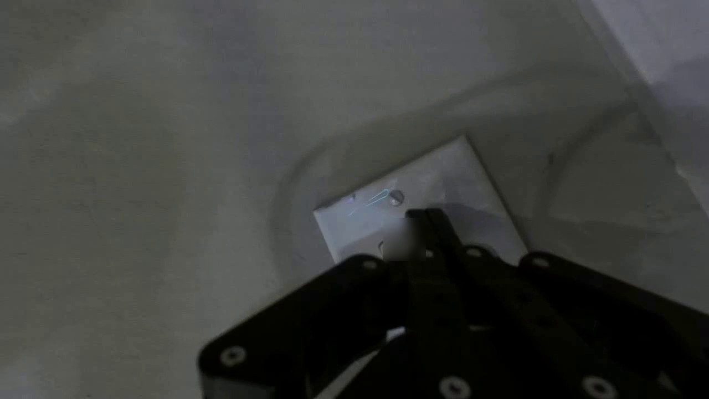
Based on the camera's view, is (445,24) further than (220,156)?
No

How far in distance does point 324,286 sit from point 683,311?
0.089 metres

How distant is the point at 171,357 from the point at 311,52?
0.580ft

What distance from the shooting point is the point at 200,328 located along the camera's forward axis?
0.213 metres

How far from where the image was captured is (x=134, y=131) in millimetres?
231

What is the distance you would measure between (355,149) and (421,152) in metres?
0.032

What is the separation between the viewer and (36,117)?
249 mm

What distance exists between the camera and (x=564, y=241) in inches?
6.73

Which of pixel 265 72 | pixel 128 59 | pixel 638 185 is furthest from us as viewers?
pixel 128 59

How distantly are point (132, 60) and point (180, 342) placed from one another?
162mm

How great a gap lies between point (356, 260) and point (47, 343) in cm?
22.4

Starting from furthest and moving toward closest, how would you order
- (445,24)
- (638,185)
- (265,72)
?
(265,72)
(445,24)
(638,185)

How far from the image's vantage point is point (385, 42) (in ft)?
0.654

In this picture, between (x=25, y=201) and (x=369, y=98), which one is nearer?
(x=369, y=98)

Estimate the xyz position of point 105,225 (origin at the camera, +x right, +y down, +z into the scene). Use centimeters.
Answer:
(-14.3, 1.4, 23.2)

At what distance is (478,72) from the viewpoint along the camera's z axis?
0.611ft

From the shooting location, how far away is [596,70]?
0.173 metres

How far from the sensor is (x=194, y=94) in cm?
22.3

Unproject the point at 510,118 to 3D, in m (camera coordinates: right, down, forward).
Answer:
(0.068, -0.037, 0.181)

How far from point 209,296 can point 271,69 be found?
0.124 m

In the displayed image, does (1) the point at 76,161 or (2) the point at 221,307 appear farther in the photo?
(1) the point at 76,161

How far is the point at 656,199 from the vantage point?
16.3cm

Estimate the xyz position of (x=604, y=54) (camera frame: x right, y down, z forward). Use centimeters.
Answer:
(10.6, -6.3, 17.3)
